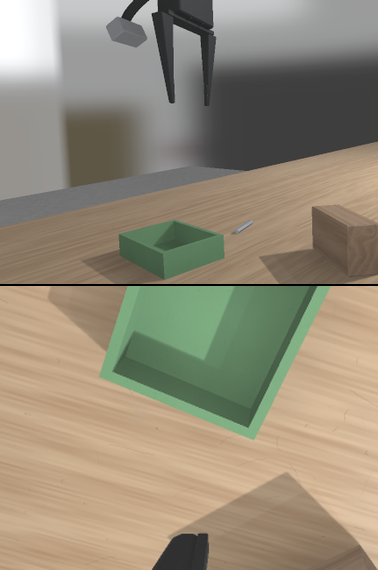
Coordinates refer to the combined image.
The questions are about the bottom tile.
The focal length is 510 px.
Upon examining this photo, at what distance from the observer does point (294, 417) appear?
301 mm

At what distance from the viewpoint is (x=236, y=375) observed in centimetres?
29.2

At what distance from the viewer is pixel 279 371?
0.852ft

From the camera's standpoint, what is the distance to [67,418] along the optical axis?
1.066 feet
